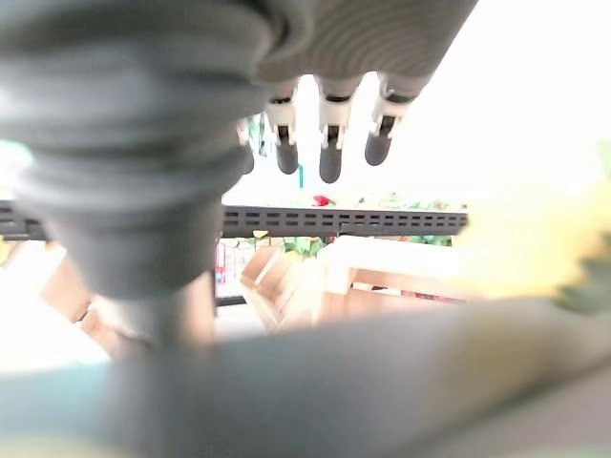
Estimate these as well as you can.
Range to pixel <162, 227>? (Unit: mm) It's roughly 58 millimeters from the lens.
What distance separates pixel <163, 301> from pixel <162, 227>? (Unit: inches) Around 0.8 inches, point to point.
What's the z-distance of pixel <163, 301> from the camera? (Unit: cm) Its depth is about 7.0 centimeters.
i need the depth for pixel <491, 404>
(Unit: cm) Somewhere near 9.1 centimeters.
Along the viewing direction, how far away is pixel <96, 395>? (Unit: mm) Roughly 72 millimeters from the viewpoint.
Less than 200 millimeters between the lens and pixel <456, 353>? yes
